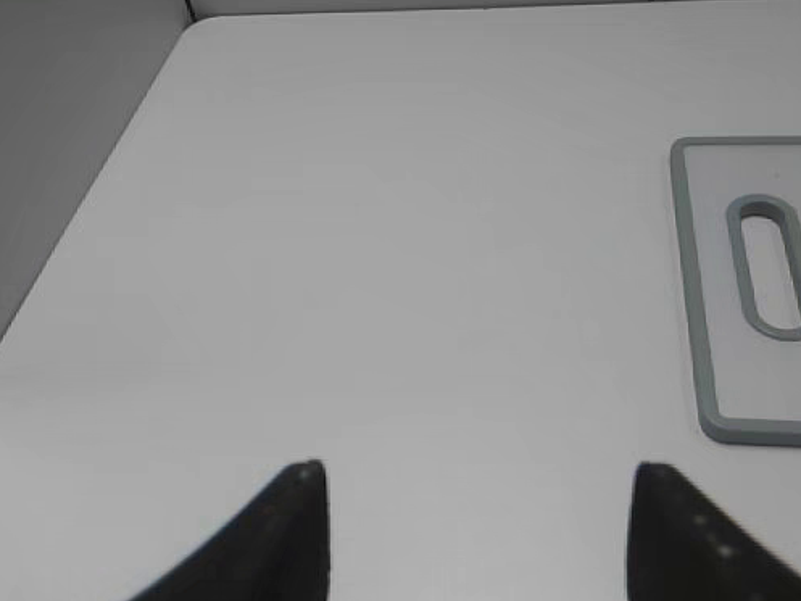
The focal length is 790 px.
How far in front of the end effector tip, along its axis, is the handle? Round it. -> 14 in.
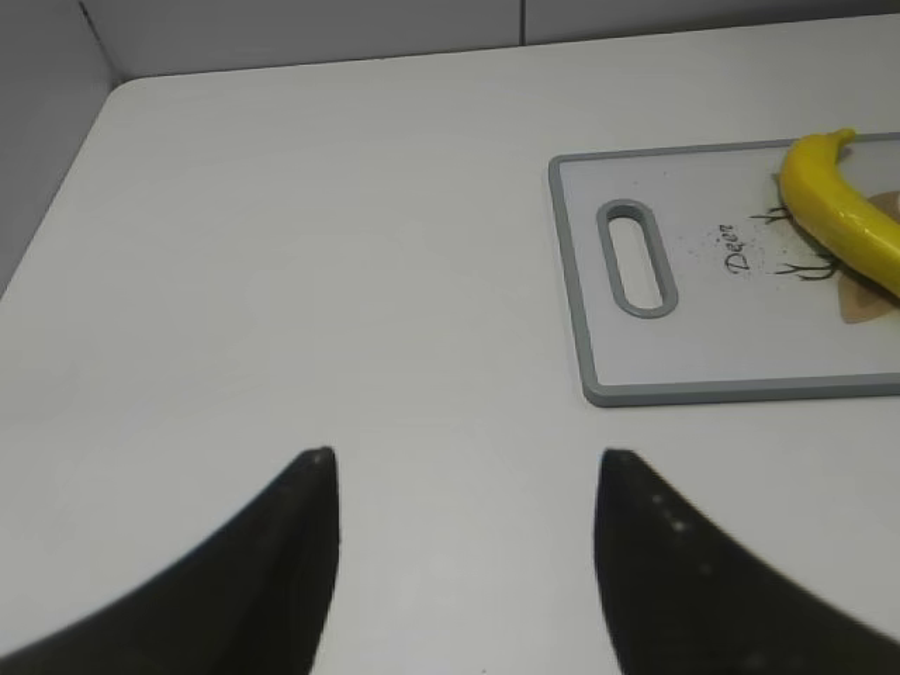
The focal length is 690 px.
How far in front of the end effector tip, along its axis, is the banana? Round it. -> 13 in.
